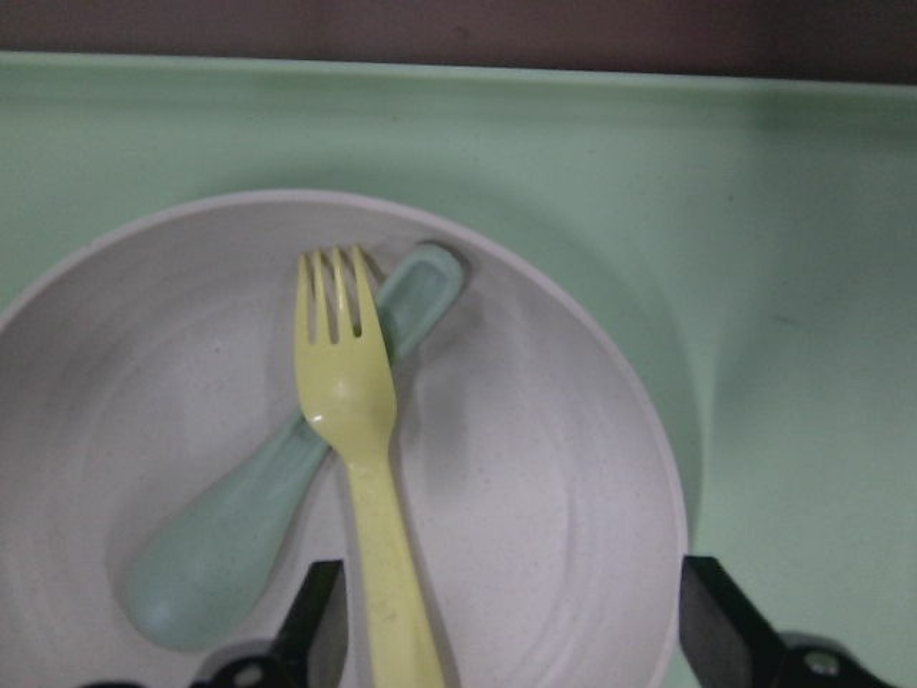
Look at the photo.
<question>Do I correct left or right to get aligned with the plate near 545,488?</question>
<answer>right</answer>
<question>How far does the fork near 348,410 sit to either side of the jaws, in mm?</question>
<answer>left 42 mm</answer>
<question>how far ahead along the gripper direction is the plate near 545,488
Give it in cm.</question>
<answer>3.6 cm</answer>
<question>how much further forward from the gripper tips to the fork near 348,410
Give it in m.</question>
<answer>0.019 m</answer>
